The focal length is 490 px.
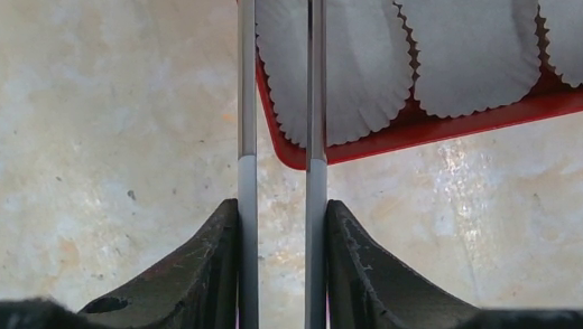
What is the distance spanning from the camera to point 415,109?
0.776ft

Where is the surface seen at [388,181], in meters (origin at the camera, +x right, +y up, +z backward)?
(0.054, -0.009, -0.268)

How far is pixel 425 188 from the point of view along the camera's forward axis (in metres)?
0.267

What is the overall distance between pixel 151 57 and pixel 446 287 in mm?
211

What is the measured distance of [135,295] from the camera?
79 mm

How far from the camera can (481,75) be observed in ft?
0.791

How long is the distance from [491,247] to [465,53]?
0.364 feet

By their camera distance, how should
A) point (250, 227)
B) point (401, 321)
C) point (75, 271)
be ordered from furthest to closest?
point (75, 271) > point (250, 227) > point (401, 321)

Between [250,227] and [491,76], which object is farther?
[491,76]

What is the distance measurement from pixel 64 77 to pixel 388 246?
0.205 metres

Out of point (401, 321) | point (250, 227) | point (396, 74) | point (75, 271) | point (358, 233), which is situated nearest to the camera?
point (401, 321)

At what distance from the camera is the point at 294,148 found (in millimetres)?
240

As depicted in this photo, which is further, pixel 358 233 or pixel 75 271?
pixel 75 271

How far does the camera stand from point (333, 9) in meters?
0.242

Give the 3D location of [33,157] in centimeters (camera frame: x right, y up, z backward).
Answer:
(-15.0, 0.4, -28.3)

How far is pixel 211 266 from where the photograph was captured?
9.5 centimetres

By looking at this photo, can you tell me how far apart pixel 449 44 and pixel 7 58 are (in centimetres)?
24.0

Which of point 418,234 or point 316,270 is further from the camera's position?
point 418,234

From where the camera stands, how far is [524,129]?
0.835ft

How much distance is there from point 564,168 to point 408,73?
105mm

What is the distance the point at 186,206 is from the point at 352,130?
0.106 metres

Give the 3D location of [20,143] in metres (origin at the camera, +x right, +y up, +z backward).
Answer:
(-0.157, 0.012, -0.281)

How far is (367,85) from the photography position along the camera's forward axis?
25.0 cm
